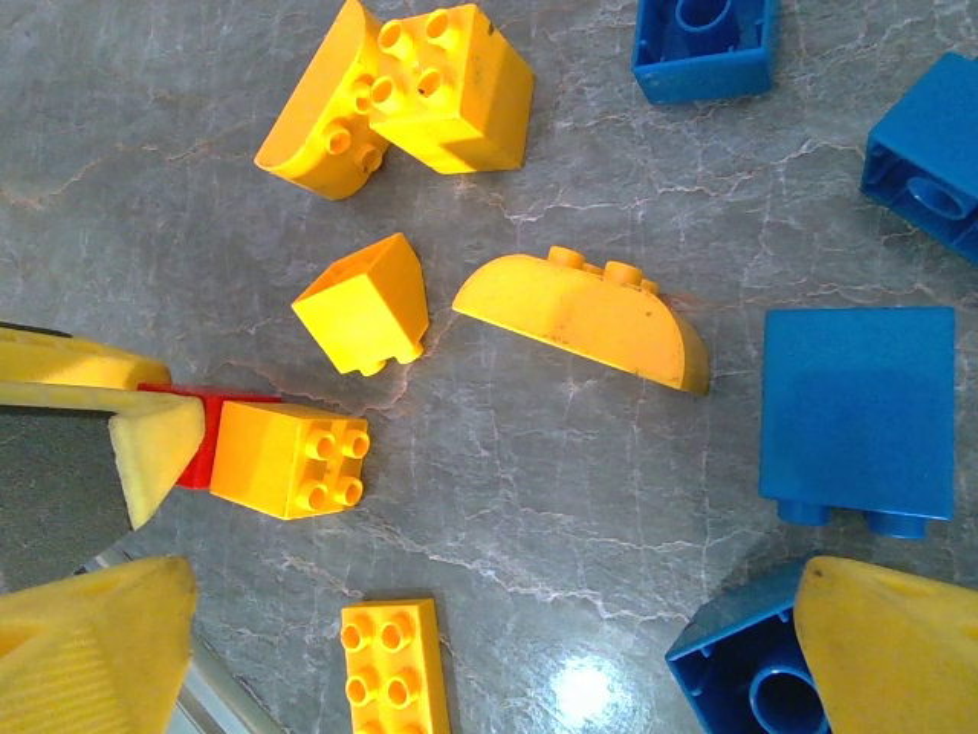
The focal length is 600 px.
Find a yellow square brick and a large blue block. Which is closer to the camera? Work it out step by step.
Yellow square brick: at (291, 461), depth ≈ 18.3 cm
Large blue block: at (856, 407), depth ≈ 11.2 cm
Compare the depths: 11.2 < 18.3
Closer to the camera: large blue block
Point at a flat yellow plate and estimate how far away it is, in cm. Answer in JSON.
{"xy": [393, 665], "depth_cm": 18.4}
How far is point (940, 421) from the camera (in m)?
0.106
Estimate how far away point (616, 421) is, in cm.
16.7
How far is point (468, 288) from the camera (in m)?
0.158
